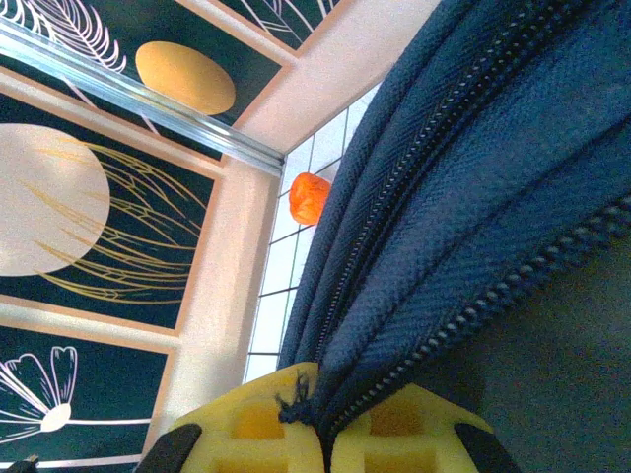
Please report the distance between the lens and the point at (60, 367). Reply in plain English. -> Estimated at 58.4 centimetres.
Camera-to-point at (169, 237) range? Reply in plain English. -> Approximately 72.2 centimetres.
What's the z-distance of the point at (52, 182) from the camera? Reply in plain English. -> Around 63.4 centimetres.
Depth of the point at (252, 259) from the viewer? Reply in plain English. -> Approximately 79.0 centimetres.
